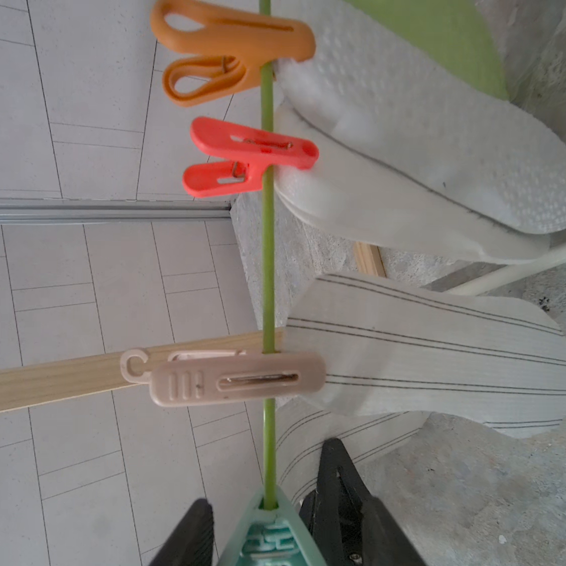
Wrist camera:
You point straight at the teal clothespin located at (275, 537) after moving 0.2 centimeters left and 1.0 centimeters down.
